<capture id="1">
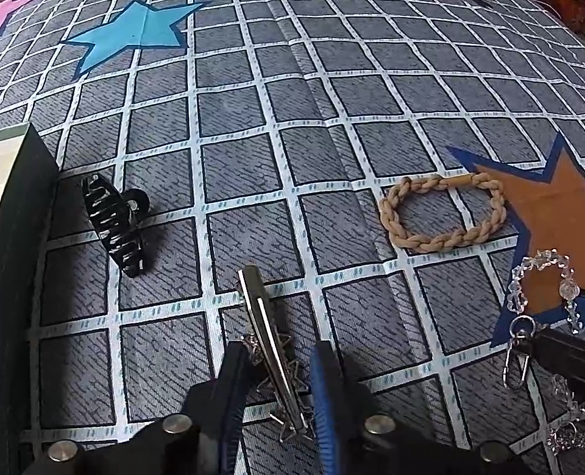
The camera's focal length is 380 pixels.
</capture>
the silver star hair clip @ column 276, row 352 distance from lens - 0.12 m
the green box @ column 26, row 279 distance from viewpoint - 0.13 m
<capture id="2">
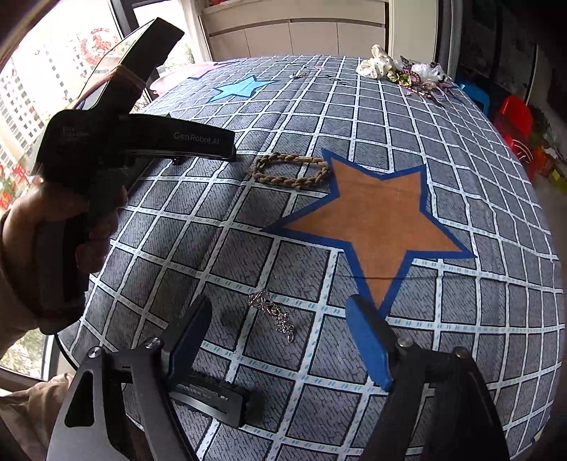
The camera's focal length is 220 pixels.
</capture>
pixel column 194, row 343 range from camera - 0.08 m
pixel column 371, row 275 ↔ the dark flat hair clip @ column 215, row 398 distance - 0.12 m
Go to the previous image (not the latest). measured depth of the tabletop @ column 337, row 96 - 0.20 m
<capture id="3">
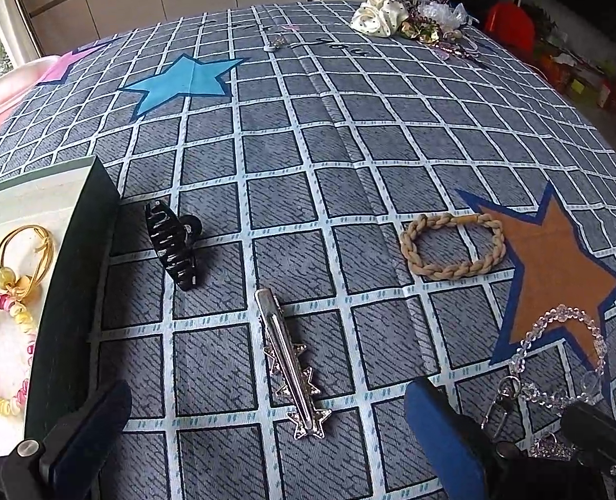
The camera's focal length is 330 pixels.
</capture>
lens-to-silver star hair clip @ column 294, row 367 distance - 0.12 m
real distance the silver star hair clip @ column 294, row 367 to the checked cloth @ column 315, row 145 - 0.14 m
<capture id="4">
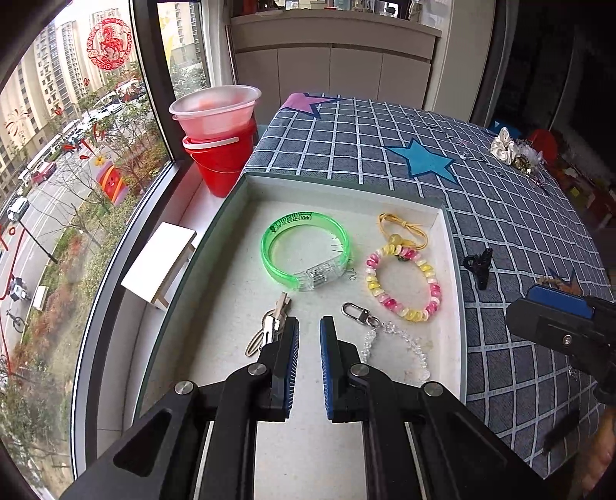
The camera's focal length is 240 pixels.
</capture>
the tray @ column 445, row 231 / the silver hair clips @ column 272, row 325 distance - 0.17 m
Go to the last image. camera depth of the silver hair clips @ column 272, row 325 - 0.17 m
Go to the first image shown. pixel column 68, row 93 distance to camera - 0.21 m
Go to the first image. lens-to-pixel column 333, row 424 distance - 0.08 m
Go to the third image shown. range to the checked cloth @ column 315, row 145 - 0.20 m
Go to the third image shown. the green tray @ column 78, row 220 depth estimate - 0.13 m
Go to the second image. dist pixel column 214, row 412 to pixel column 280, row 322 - 0.07 m
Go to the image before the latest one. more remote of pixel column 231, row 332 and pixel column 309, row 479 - Pixel column 231, row 332
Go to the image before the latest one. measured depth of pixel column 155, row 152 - 0.20 m
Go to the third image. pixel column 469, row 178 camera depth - 0.20 m
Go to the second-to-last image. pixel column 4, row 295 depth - 0.11 m
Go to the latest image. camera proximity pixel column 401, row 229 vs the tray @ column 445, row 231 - The tray @ column 445, row 231
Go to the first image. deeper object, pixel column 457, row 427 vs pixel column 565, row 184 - Pixel column 565, row 184
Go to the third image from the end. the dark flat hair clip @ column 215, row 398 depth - 0.10 m
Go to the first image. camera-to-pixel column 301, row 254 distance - 0.15 m
